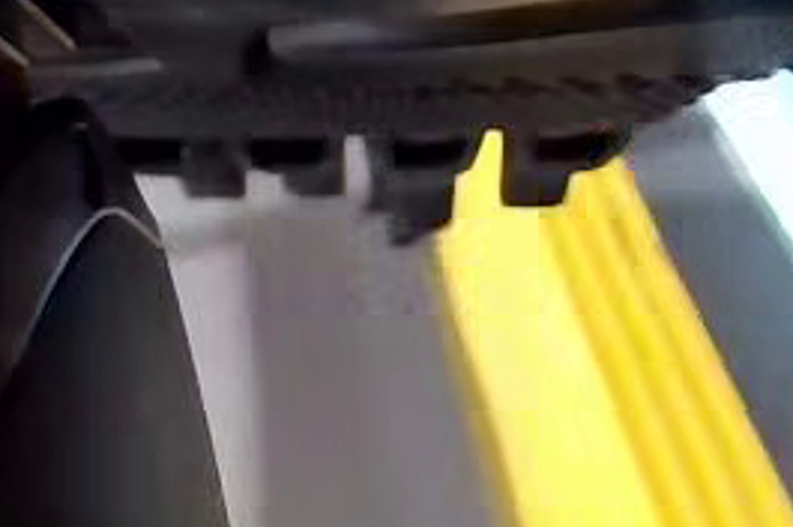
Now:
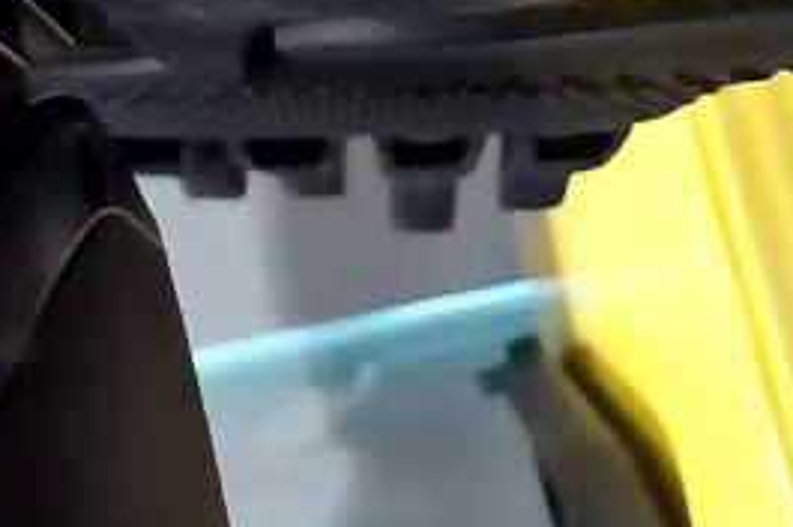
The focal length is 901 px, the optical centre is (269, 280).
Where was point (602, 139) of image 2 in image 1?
on the gripper
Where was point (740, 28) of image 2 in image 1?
on the gripper
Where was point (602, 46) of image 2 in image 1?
on the gripper
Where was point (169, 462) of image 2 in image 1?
on the gripper
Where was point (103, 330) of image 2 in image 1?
on the gripper
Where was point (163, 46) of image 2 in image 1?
on the gripper
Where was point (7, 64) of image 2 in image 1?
on the gripper
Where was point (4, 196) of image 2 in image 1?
on the gripper
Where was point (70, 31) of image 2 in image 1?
on the gripper
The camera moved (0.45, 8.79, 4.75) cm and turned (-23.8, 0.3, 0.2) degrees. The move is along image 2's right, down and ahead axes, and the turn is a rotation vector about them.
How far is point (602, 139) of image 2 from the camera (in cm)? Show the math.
Same point in image 1: it moves with the camera, so can't triangulate
Depth ≈ 8.7 cm
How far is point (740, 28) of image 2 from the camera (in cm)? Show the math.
Same point in image 1: it moves with the camera, so can't triangulate
Depth ≈ 6.3 cm
